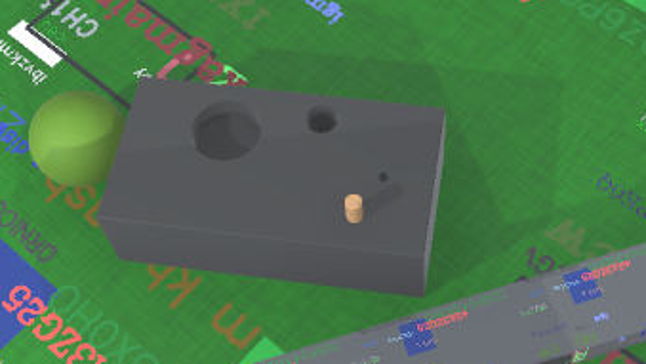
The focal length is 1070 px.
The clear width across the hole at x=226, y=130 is 2.8 cm.
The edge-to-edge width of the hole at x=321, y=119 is 1.3 cm.
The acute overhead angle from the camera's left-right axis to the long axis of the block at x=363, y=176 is 10 deg.
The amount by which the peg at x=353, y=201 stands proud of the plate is 1.1 cm.
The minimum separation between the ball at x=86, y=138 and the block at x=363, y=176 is 0.4 cm.
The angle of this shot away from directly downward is 30 deg.
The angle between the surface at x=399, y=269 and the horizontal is 90 deg.
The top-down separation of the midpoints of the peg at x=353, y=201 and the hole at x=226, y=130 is 6.4 cm.
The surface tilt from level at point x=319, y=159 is 0 deg.
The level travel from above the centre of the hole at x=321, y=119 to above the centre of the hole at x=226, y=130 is 3.8 cm.
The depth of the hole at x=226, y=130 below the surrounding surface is 1.1 cm.
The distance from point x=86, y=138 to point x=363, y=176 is 11.2 cm.
